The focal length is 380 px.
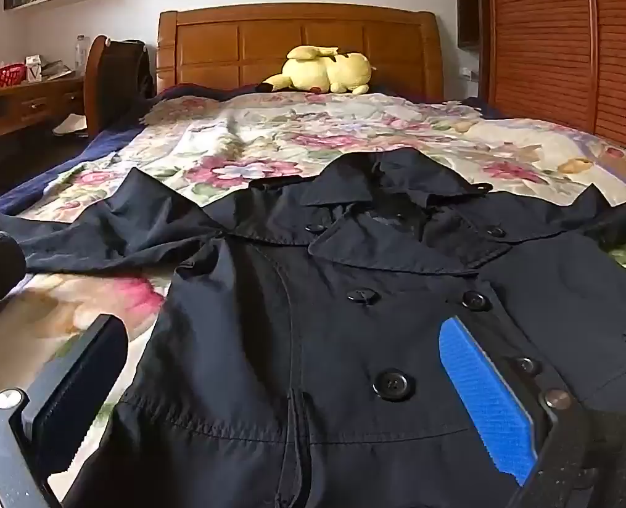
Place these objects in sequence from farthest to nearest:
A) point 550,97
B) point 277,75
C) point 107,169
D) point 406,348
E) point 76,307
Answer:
point 277,75 > point 550,97 > point 107,169 > point 76,307 > point 406,348

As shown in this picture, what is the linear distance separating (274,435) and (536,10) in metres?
1.551

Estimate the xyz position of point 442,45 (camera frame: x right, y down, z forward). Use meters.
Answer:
(0.722, -1.094, 1.738)

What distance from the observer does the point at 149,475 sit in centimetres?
14.9

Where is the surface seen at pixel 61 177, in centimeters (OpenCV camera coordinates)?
(-48.6, -13.8, 61.0)

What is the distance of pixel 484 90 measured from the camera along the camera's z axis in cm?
148.6

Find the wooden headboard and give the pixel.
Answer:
[292,40]

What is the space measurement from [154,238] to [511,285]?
34.7cm

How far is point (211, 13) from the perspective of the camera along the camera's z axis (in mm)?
1514

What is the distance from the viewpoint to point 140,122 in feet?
3.916

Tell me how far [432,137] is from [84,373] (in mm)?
1031

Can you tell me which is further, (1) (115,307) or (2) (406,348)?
(1) (115,307)

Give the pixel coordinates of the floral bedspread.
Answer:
(266, 133)

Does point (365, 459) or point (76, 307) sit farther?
point (76, 307)

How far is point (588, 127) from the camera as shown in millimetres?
917

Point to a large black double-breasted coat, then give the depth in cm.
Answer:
(354,293), 31.0 cm

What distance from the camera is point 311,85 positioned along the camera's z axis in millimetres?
1465

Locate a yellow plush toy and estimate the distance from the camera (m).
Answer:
(323, 71), 1.447 m

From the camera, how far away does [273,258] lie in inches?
14.14

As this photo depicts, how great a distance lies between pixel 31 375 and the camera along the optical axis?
20.0cm

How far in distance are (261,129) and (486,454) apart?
104.2cm
